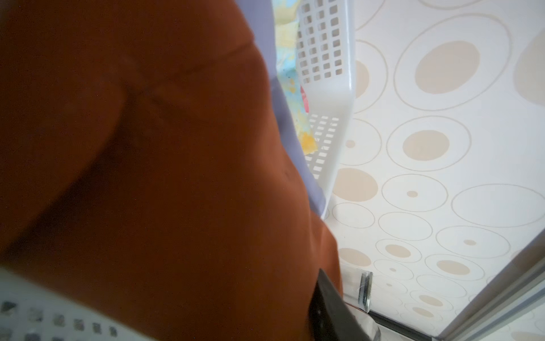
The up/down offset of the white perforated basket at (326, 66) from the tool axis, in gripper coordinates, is 8.8 cm up.
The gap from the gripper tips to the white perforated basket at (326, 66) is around 24.6 cm.
